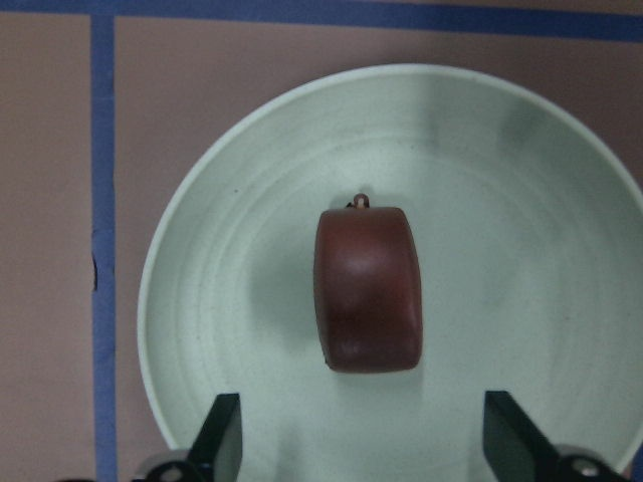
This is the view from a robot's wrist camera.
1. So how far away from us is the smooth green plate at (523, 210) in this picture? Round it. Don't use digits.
Eighteen centimetres.
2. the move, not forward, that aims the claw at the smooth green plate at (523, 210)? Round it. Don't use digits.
Seven centimetres to the right, seven centimetres up.
